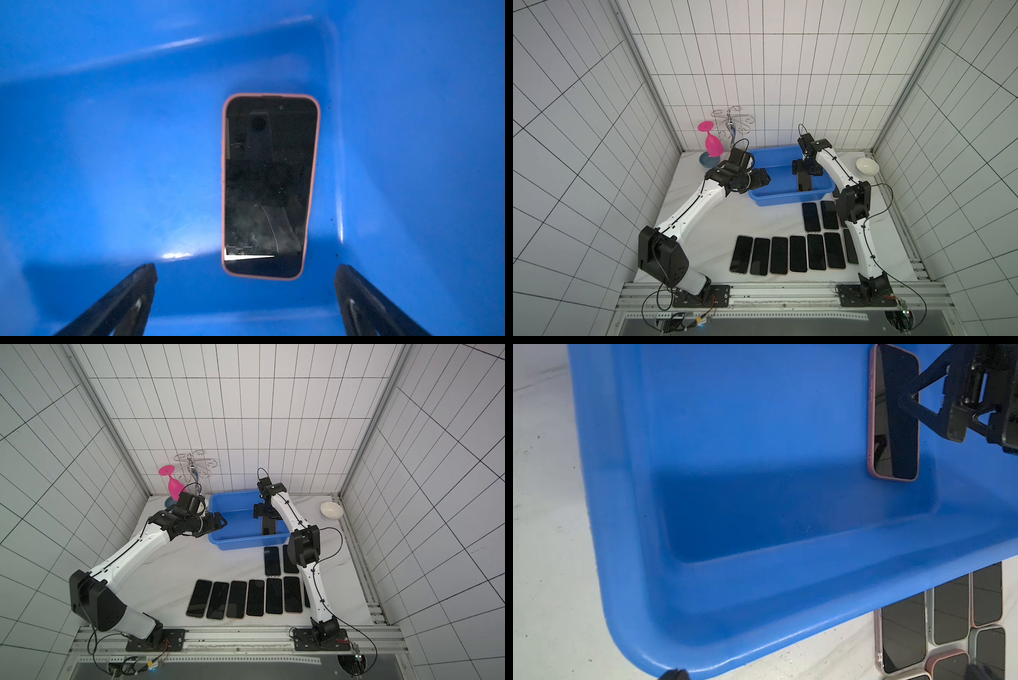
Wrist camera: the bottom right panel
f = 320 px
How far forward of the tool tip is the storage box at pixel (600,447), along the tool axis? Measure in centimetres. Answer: 7
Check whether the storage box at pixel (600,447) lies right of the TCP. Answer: No
